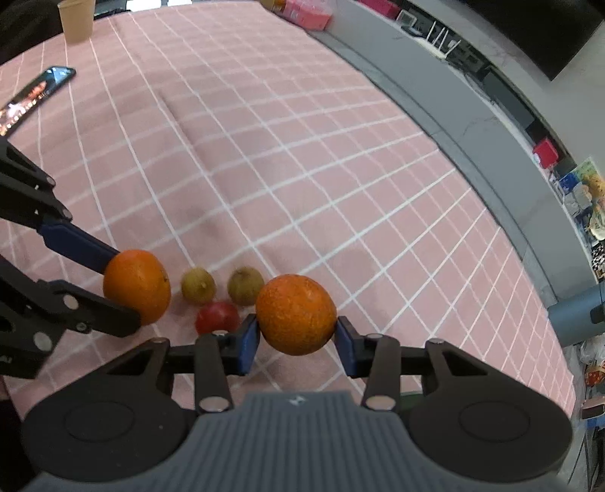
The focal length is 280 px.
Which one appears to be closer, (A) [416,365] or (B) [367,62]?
(A) [416,365]

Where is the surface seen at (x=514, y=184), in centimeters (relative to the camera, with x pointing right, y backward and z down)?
(113.0, -113.8, -36.8)

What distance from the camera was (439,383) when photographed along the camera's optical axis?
62mm

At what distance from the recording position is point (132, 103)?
9.36 inches

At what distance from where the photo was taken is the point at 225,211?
0.729 ft

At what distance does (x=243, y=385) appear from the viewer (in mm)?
175

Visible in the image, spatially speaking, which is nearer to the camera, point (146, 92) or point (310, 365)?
point (310, 365)

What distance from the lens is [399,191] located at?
0.307 metres

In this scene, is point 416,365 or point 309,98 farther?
point 309,98

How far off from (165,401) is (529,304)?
0.469 metres

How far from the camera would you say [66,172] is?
0.186 meters

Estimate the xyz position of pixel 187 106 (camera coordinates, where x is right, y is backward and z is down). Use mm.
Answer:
(-121, -259, -159)

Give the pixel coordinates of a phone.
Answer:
(33, 99)

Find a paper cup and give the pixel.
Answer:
[76, 19]

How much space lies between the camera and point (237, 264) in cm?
20.8

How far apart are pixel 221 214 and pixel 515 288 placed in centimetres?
40.0

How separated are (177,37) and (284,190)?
34.7 cm

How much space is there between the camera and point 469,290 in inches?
11.11

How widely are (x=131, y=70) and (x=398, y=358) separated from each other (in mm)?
405
